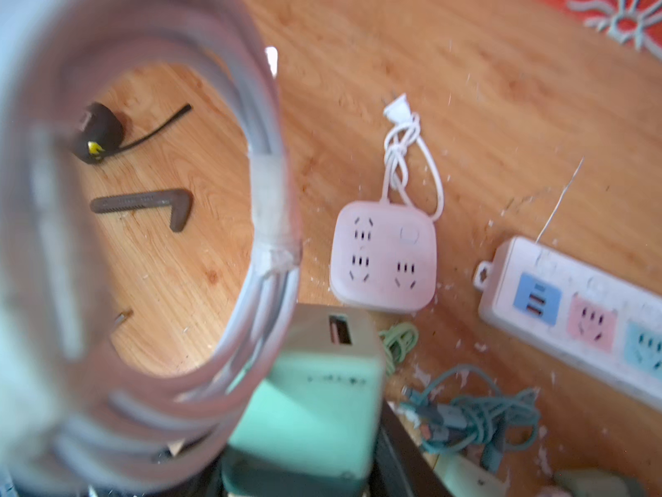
**Range to the spot at column 617, row 362, in inches? Leave out the unit.**
10.1

**I'm wondering how far the spot at column 196, row 308 is from the spot at column 364, row 362. I need it in inches. Leave out the unit.**
10.3

**What is the Euclidean distance between the spot at column 357, row 359 and the spot at column 614, row 113, in inches? Leave out the unit.**
19.3

**What's the range from the camera to the spot at column 375, row 92, in inches? Leave out the unit.**
15.0

**What distance is the spot at column 614, row 113 from the camera at, in inches? Leave out the unit.**
15.0

**How far into the scene is the spot at column 364, row 362, counting from the camera, in inches? Leave out the unit.**
2.7

**Please tell me the depth of the spot at column 564, row 389 as seen from the camera. I need it in inches. Leave out the unit.**
10.9

**Tell me which of the spot at column 357, row 359 and the spot at column 196, row 308 sits nearer to the lens.**
spot at column 357, row 359

